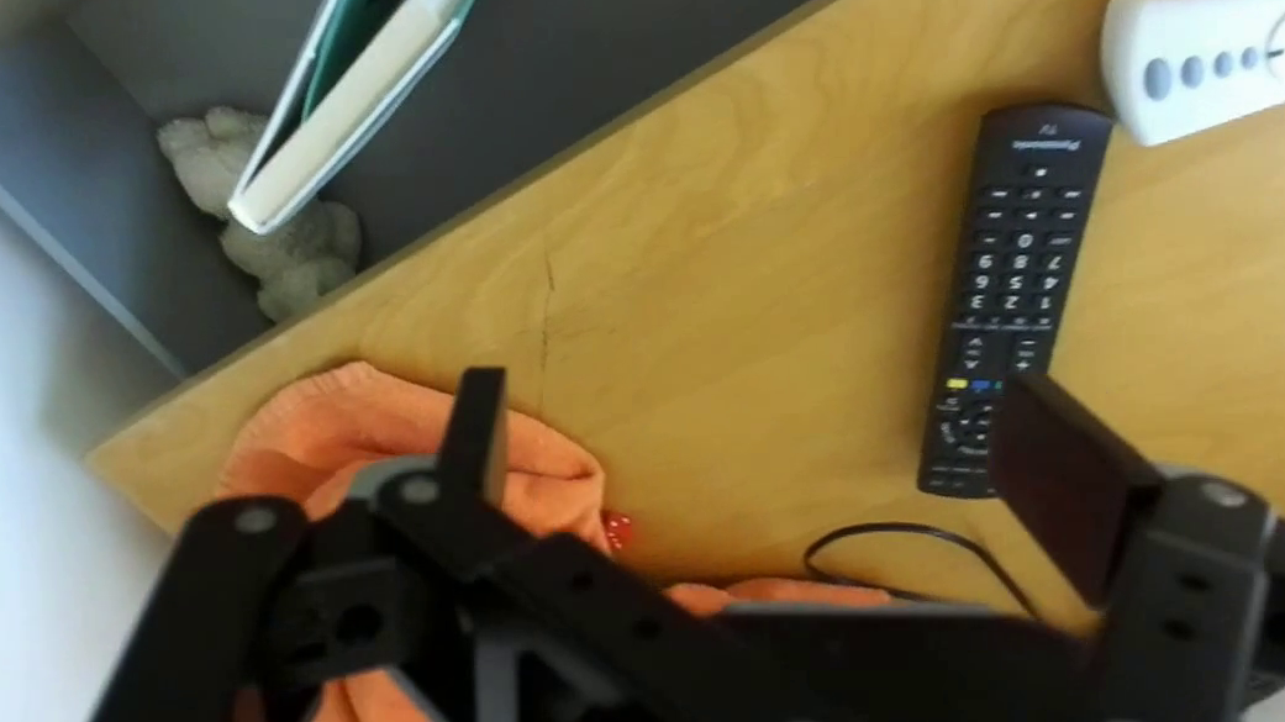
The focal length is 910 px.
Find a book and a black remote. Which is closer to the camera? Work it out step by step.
Book: pixel (378, 41), depth ~ 40.5 cm
Black remote: pixel (1042, 140), depth ~ 36.5 cm
Compare the depths: 36.5 < 40.5
Closer: black remote
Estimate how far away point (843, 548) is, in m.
0.53
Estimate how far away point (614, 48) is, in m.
0.63
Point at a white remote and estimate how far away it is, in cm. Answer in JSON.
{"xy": [1233, 43], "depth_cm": 33.1}
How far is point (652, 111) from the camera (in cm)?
40.6
